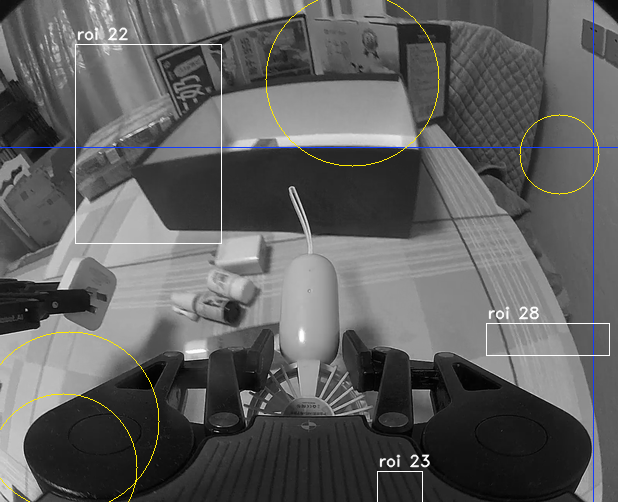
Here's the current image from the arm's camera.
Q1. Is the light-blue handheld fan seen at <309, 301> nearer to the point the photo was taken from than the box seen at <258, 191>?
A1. yes

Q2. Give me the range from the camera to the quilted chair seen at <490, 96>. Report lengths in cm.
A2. approx. 52.3 centimetres

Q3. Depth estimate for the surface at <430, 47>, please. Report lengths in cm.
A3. approx. 33.8 centimetres

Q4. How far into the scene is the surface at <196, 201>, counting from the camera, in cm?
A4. approx. 33.2 centimetres

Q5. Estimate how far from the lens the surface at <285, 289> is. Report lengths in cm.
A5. approx. 14.7 centimetres

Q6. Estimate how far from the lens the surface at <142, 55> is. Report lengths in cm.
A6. approx. 99.3 centimetres

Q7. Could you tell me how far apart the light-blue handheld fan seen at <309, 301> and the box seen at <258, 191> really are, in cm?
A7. approx. 20.0 centimetres

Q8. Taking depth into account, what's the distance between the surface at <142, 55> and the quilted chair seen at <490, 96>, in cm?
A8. approx. 153.8 centimetres

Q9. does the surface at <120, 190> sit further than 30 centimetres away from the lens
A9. yes

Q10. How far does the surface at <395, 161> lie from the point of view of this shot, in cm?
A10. approx. 23.7 centimetres

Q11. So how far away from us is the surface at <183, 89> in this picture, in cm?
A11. approx. 43.3 centimetres

